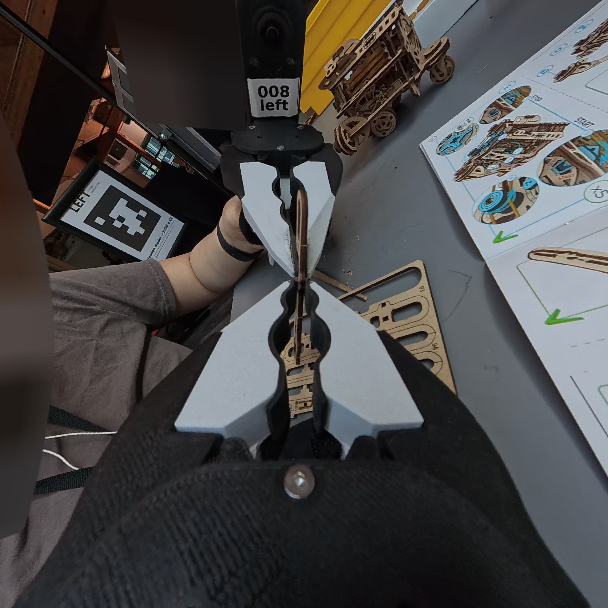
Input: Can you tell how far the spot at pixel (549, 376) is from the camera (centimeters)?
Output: Somewhere near 10 centimeters.
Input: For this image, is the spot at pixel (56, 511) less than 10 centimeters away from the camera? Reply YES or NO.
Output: NO.
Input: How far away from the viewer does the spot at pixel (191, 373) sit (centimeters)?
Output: 8 centimeters.
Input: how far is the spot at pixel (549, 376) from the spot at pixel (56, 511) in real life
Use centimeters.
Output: That's roughly 37 centimeters.
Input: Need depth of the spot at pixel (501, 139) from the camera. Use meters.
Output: I'd estimate 0.17 meters.
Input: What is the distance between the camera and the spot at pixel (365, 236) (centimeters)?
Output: 23 centimeters from the camera.
